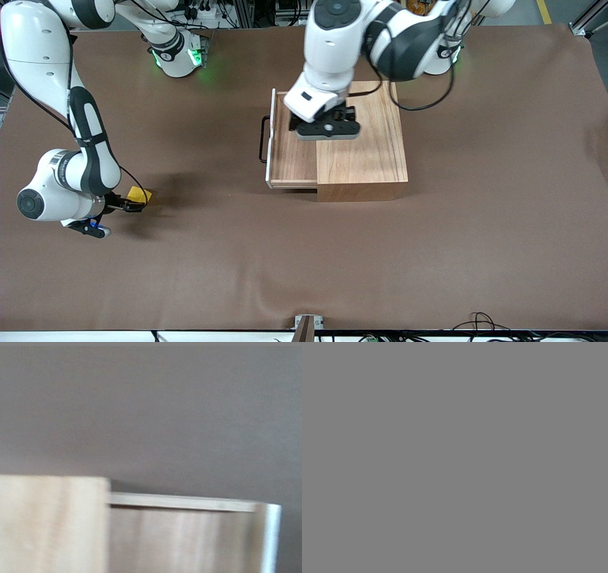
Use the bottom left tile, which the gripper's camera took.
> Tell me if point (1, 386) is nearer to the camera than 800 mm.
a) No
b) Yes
b
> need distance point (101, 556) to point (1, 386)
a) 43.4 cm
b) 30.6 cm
b
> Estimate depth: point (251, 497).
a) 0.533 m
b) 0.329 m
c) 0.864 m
a
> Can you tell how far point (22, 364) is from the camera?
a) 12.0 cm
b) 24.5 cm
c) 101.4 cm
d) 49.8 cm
d
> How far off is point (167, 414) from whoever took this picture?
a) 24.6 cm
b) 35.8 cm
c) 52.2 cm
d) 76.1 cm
c
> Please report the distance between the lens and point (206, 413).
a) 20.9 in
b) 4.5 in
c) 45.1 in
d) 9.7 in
a
